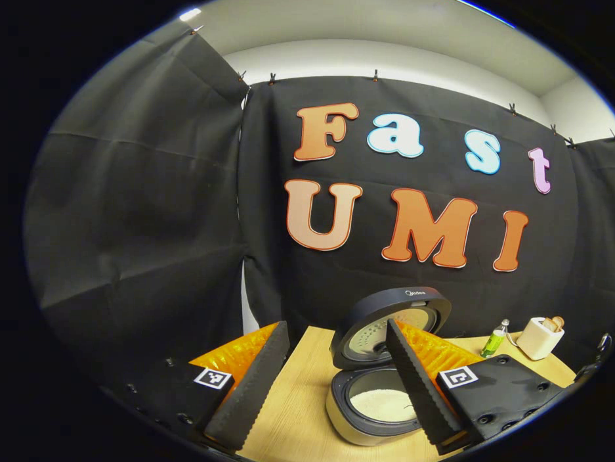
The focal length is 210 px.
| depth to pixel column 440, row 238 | 69.4cm |
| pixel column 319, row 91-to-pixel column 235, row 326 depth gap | 14.4cm |
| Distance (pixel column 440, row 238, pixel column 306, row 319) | 75.2cm |
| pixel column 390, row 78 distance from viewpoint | 71.0cm |
